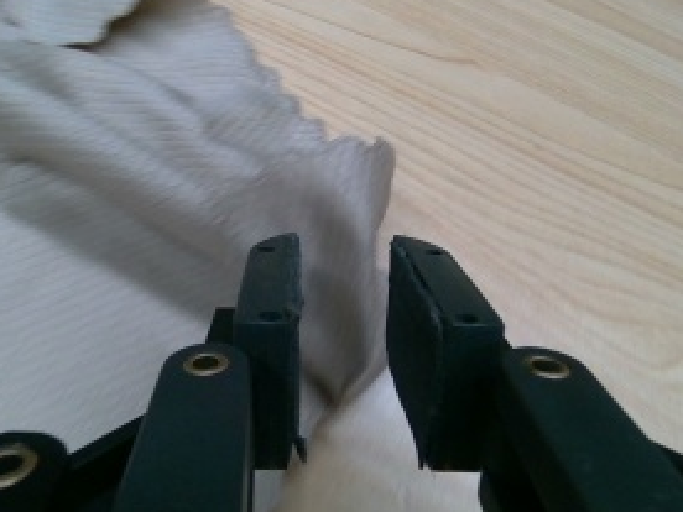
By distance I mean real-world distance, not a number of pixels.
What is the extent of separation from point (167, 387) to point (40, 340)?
9.1 centimetres

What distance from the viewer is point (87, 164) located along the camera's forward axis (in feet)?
0.433

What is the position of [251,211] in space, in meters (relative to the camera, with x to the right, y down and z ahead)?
(-0.021, -0.010, 0.123)

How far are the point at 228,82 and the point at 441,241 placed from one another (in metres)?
0.081

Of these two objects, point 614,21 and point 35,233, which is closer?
point 35,233

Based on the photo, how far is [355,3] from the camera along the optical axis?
21.4 cm

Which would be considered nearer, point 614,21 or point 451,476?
point 451,476

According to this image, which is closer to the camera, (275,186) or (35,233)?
(275,186)

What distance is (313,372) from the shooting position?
0.398 ft

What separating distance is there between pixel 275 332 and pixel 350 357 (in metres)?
0.046

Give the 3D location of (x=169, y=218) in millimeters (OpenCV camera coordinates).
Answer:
(-41, -9, 127)

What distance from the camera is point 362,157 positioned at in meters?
0.131

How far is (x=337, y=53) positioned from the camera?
0.655 feet

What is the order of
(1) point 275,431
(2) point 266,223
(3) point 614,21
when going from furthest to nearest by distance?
(3) point 614,21
(2) point 266,223
(1) point 275,431

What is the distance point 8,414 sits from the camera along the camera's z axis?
124 millimetres

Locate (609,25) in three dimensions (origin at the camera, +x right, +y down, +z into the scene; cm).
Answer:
(11.0, -9.5, 23.1)

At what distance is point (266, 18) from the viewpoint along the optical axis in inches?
7.97

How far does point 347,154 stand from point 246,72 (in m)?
0.061

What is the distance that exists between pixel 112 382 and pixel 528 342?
114mm

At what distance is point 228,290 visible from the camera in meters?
0.130

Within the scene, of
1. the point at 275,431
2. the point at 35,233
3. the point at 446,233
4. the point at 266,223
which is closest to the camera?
the point at 275,431

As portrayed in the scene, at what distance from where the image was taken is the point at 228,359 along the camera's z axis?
0.228 feet
